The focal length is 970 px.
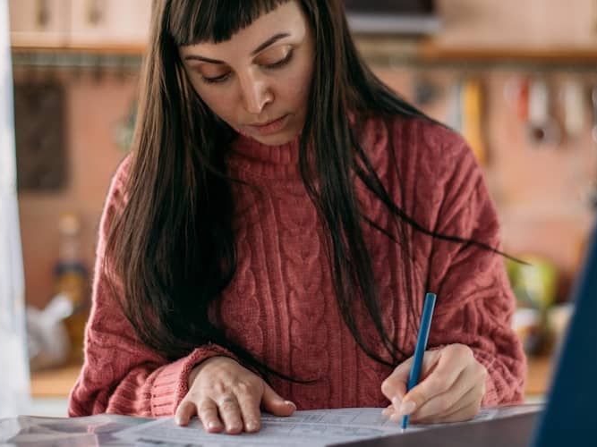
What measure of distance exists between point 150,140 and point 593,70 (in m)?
2.00

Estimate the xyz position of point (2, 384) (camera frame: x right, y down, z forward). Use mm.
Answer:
(-423, 232, 1433)

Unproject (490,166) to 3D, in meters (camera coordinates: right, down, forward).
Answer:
(0.56, -0.17, 2.81)

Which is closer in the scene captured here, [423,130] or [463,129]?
[423,130]

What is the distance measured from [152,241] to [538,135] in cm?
195

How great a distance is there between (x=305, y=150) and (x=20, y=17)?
151 centimetres

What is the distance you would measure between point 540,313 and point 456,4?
0.87m

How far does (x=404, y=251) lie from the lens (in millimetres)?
1128

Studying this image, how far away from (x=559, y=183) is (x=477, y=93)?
15.0 inches

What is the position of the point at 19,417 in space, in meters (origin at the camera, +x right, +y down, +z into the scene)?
(-0.26, 0.18, 0.93)

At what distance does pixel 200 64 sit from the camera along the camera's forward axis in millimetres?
1025

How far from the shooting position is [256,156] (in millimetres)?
1167

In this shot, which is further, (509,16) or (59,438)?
(509,16)

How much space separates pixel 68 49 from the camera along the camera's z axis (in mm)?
2483

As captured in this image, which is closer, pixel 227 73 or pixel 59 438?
pixel 59 438

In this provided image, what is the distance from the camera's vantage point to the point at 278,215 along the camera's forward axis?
1.15m

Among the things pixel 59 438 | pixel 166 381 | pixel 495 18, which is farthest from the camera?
pixel 495 18

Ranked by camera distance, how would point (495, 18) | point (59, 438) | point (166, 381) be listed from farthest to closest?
point (495, 18) > point (166, 381) > point (59, 438)

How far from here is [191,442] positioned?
0.83 m

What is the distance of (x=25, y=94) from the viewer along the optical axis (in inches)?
104

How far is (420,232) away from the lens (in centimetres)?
114

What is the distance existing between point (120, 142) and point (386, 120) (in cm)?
167

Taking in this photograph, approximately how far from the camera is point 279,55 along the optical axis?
1.02 meters
